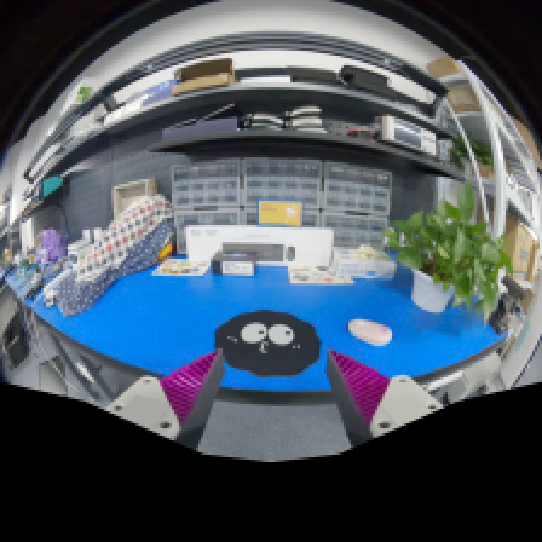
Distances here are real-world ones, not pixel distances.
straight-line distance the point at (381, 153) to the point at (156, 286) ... 0.904 m
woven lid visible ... No
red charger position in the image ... No red charger in view
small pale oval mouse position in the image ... (368, 330)
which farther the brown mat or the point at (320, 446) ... Not in view
